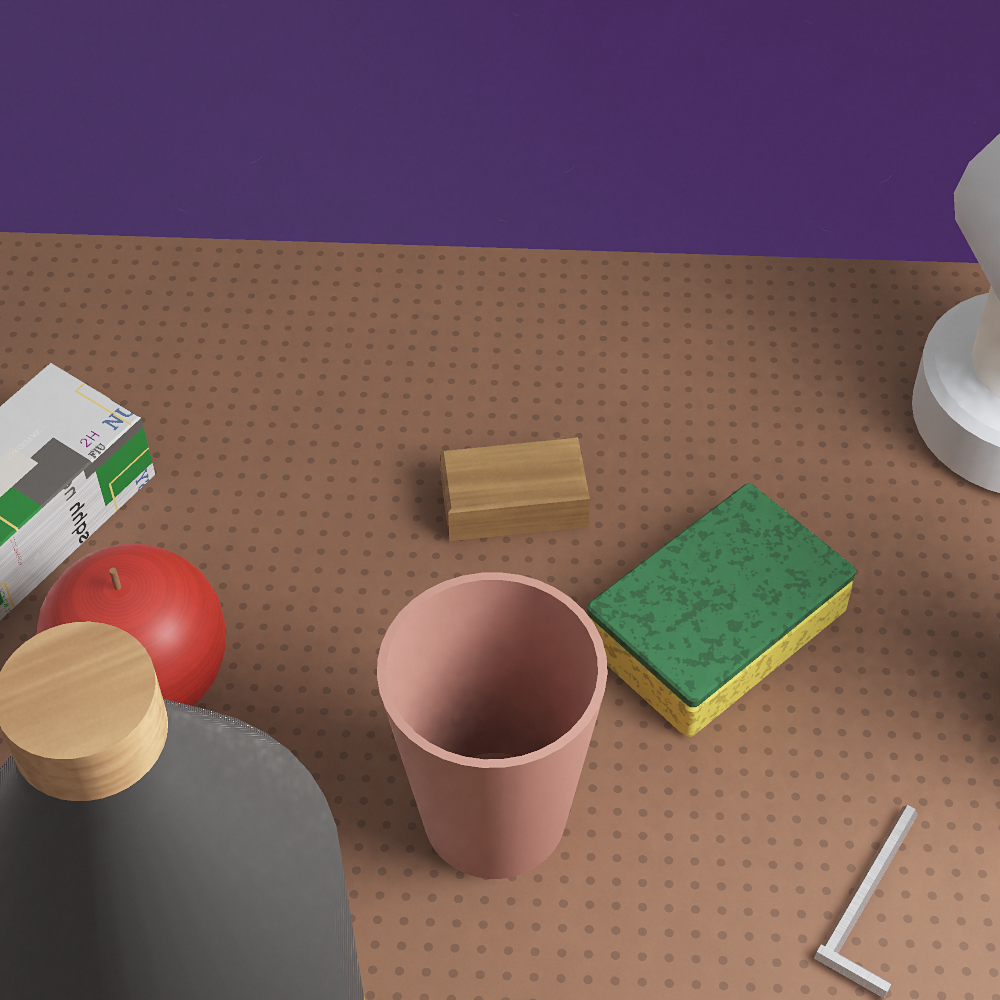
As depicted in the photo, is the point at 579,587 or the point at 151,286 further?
the point at 151,286

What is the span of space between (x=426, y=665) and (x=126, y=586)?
0.114m

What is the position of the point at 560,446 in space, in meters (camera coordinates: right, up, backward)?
(0.024, 0.022, -0.758)

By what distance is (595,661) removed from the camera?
1.995ft

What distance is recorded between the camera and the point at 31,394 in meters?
0.755

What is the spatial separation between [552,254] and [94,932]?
0.531 meters

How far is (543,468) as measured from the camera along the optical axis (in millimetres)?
751

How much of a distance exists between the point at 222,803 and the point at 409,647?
24.6 centimetres

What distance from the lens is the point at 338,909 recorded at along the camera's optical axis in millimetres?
412

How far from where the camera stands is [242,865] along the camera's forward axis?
0.384 metres

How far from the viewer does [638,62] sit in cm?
232.8

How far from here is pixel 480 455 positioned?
0.756 meters

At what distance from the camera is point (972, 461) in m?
0.759

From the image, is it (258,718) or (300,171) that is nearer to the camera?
(258,718)

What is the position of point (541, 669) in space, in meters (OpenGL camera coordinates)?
(0.014, -0.058, -0.650)

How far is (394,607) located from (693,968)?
7.26 inches

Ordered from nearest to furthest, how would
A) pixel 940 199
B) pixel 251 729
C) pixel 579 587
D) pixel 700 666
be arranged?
pixel 251 729 < pixel 700 666 < pixel 579 587 < pixel 940 199

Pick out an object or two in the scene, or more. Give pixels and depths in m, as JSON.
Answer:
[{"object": "hex key", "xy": [859, 904], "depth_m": 0.654}, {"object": "cup", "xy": [492, 702], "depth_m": 0.671}]
